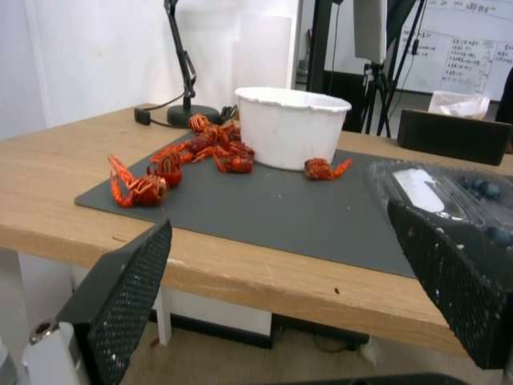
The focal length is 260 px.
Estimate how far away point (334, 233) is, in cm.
31.3
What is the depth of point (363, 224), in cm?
33.6
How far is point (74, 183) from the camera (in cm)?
36.4
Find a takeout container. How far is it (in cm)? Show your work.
Location: (291, 127)
Endpoints: (240, 122), (339, 137)
Size in pixels = √((339 − 240)² + (137 − 122)²) = 100 px
Physical size ≈ 18.0 cm
Depth = focal length × physical size ÷ size in pixels = 260 × 18.0 ÷ 100 = 46.8 cm
